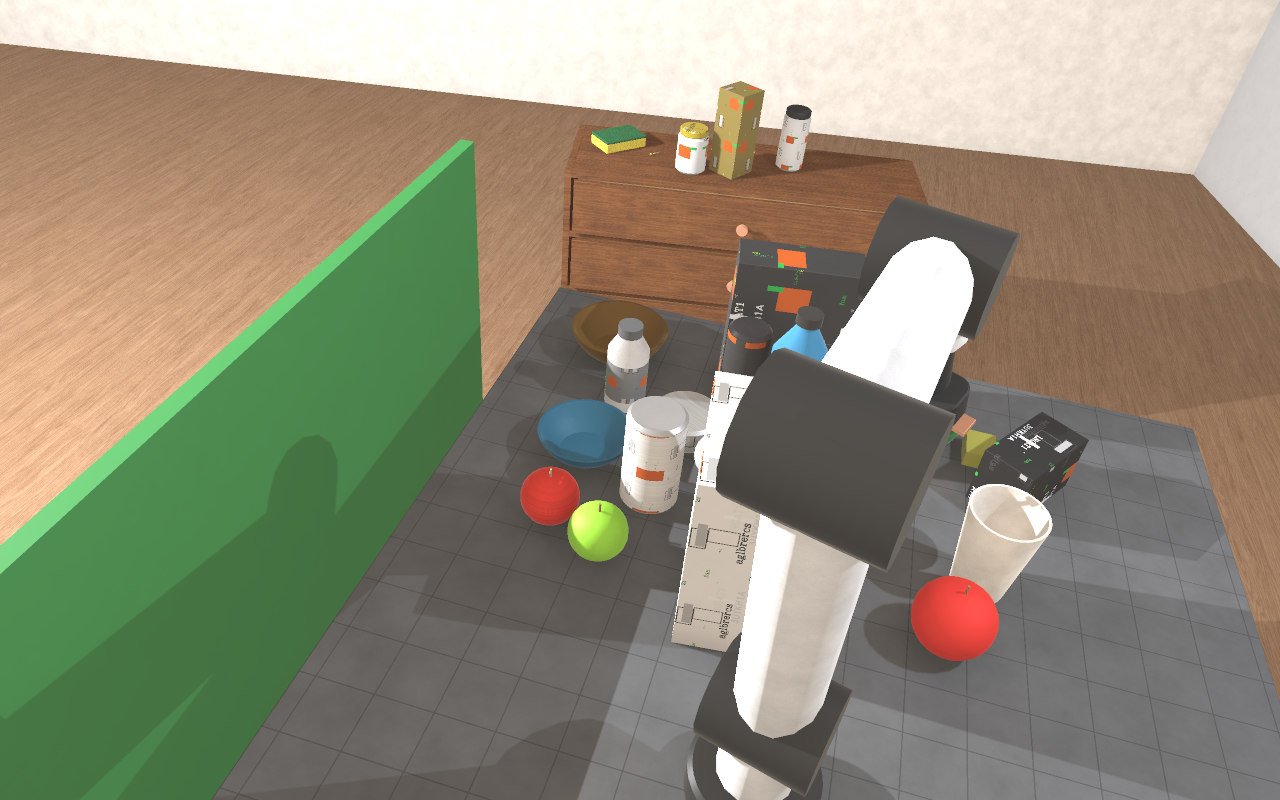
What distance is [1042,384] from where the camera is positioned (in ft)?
9.427

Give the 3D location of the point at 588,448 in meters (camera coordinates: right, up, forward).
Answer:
(-0.061, -0.058, 1.081)

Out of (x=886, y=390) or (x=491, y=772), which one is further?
(x=491, y=772)

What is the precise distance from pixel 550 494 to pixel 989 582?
45.6 centimetres

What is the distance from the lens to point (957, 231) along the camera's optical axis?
0.665 m

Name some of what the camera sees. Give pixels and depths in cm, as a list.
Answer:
- box (1032, 458): 102.3 cm
- block (975, 447): 111.5 cm

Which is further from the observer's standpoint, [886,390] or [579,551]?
[579,551]

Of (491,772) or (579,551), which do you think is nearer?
(491,772)

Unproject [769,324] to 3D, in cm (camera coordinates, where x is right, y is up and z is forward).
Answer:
(15.9, 9.3, 111.5)

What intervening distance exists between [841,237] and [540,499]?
4.437ft

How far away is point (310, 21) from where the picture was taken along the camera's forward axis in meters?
4.179

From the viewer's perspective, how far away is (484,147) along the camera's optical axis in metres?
3.895

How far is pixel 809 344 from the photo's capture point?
102.1 centimetres

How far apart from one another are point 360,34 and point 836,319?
380.3 centimetres

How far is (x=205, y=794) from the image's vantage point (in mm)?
979

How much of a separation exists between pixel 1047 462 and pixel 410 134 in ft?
11.409

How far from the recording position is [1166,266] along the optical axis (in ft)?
11.690

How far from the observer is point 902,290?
0.577 m
